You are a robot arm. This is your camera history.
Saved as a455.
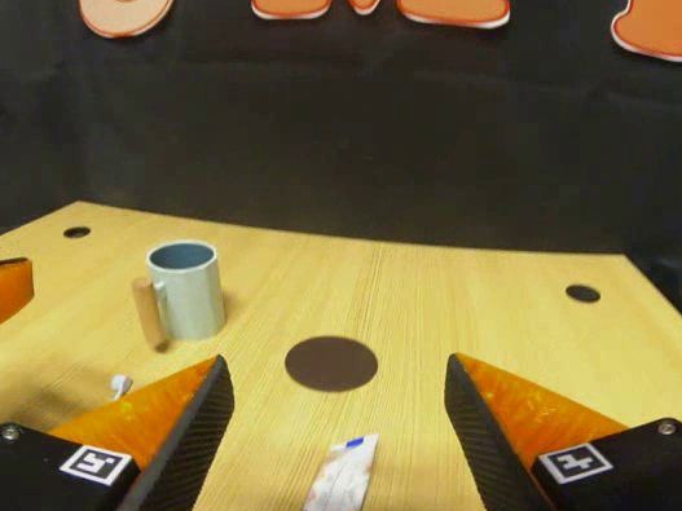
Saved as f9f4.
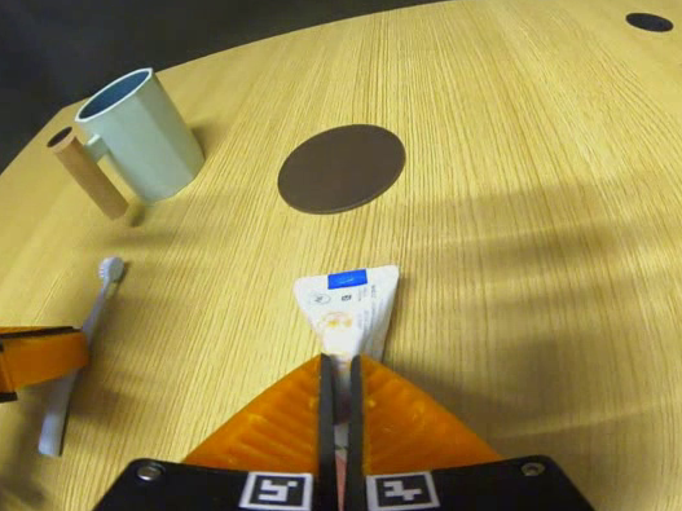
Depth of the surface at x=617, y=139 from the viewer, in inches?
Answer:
7.9 inches
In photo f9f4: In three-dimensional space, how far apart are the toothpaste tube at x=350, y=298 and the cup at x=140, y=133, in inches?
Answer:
7.9 inches
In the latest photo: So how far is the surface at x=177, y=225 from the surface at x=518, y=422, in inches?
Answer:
9.8 inches
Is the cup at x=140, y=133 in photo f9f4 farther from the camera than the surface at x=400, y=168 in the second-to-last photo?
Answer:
nope
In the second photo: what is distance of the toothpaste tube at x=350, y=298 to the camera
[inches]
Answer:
6.9 inches
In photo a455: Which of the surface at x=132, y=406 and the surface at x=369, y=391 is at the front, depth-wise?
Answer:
the surface at x=132, y=406
